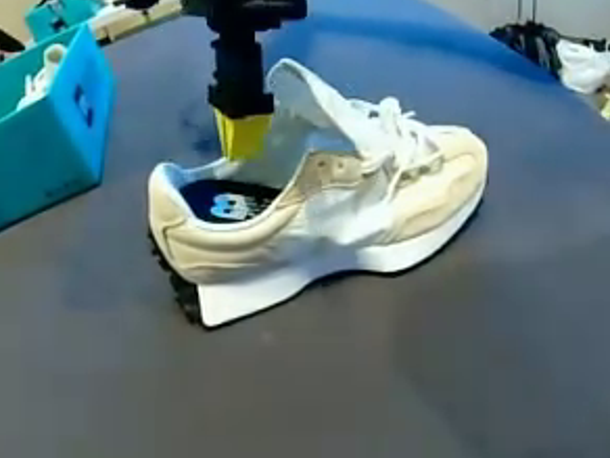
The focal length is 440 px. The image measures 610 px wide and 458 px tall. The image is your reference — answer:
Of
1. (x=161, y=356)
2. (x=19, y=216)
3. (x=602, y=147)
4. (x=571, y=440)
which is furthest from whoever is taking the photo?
(x=19, y=216)

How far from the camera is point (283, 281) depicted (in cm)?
32.7

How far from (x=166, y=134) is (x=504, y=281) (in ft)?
1.46

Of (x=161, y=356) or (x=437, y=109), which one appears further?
(x=437, y=109)

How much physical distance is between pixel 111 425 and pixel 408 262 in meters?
0.26

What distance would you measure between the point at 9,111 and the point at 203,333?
2.291 ft

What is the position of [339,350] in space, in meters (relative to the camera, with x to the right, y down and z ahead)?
(0.025, 0.085, 0.304)

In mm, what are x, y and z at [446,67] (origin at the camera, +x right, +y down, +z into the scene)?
(204, -236, 586)

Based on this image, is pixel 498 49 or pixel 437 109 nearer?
pixel 437 109

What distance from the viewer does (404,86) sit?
0.56 metres

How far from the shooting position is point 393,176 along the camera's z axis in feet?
1.03

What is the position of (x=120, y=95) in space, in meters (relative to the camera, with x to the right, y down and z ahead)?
(-0.310, -0.245, 0.701)

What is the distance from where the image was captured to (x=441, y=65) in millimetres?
591

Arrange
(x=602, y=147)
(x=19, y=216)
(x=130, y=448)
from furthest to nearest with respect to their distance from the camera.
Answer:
1. (x=19, y=216)
2. (x=602, y=147)
3. (x=130, y=448)

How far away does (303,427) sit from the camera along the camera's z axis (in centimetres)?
26.7

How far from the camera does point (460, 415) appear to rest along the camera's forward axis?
0.844 ft

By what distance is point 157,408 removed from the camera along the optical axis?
28.8cm

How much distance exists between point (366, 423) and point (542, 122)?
416 mm

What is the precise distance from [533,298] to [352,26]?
0.60 meters

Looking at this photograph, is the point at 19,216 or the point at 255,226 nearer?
the point at 255,226

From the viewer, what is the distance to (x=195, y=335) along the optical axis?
330 mm

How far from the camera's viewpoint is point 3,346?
1.151 ft

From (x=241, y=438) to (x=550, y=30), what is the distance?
266.7cm
